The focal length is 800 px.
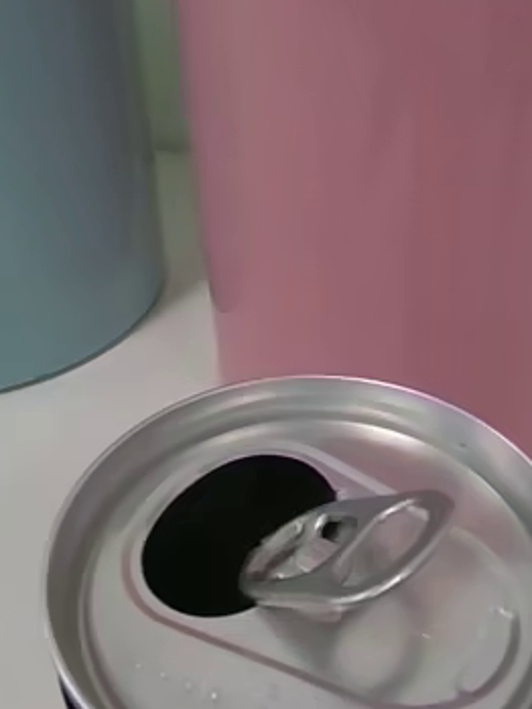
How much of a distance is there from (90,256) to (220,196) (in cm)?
8.1

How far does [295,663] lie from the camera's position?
0.07 meters

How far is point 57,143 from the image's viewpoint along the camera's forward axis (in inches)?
9.29

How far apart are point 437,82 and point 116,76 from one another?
0.439 ft

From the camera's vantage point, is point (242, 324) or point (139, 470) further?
point (242, 324)

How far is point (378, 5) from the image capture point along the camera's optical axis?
0.14m

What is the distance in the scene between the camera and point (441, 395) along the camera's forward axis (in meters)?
0.19

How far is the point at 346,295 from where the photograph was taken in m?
0.18

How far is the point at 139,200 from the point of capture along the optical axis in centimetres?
27.8

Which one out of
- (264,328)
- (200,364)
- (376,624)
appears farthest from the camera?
(200,364)

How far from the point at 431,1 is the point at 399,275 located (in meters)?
0.06

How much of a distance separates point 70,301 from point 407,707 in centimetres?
21.6

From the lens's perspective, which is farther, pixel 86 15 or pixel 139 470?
pixel 86 15

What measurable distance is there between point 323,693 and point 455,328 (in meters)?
0.12

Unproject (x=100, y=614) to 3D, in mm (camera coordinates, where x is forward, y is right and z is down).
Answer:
(75, -16, 25)

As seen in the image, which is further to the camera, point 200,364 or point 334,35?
point 200,364

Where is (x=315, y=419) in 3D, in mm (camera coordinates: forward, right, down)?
(96, 6, 8)

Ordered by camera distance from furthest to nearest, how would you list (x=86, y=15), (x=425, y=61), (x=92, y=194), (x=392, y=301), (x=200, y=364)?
(x=200, y=364) → (x=92, y=194) → (x=86, y=15) → (x=392, y=301) → (x=425, y=61)

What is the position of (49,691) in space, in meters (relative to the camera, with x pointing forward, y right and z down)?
(0.176, -0.049, 0.076)

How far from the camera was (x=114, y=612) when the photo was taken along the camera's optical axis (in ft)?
0.25

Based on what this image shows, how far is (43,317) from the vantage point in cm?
25.9

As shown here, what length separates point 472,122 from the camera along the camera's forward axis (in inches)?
5.91

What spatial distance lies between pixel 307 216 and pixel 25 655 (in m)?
0.12
